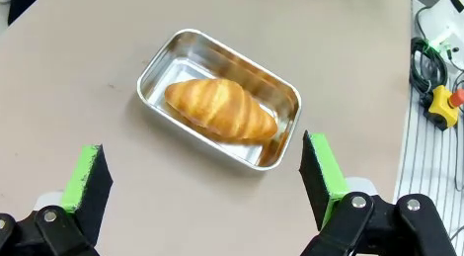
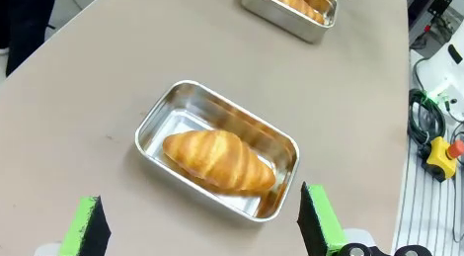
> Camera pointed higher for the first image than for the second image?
no
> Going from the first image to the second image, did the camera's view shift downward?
no
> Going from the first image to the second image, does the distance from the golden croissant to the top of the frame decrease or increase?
increase
